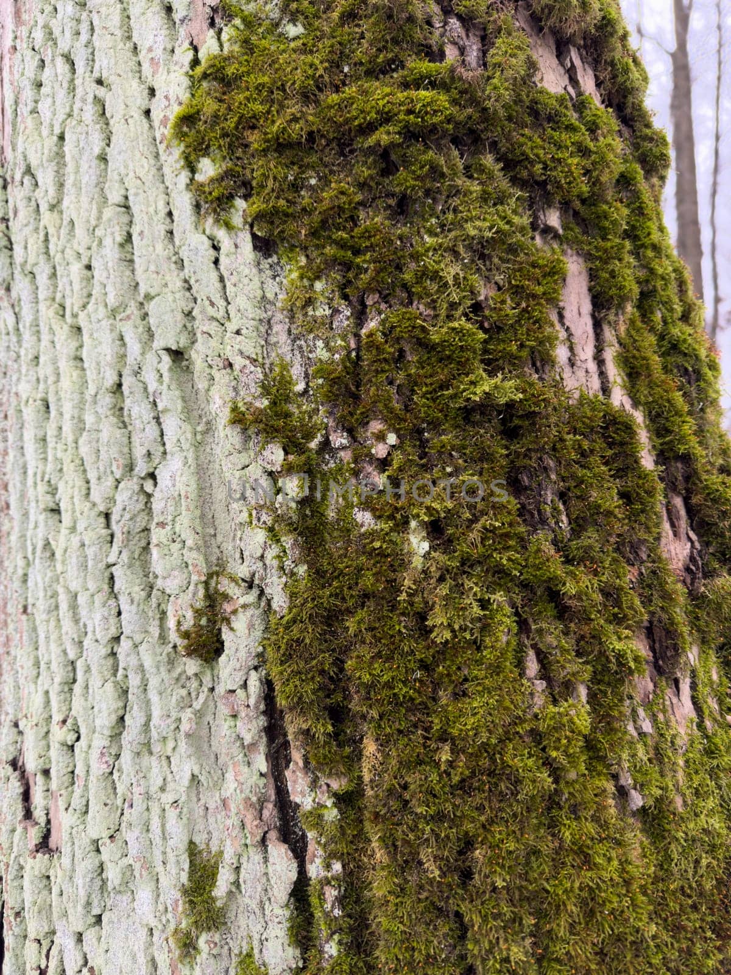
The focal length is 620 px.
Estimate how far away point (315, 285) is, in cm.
39.4
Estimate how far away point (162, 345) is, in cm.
41.3
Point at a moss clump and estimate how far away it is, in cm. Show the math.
Pixel: (198, 902)
Edge pixels: (189, 960), (207, 847)
Size in the image = √((207 - 189)² + (960 - 847)²) = 114 px
Real size ≈ 7.0 cm
Distance from the camera = focal length · real size / size in the image = 620 · 7.0 / 114 = 38.1 cm
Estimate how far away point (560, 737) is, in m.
0.347
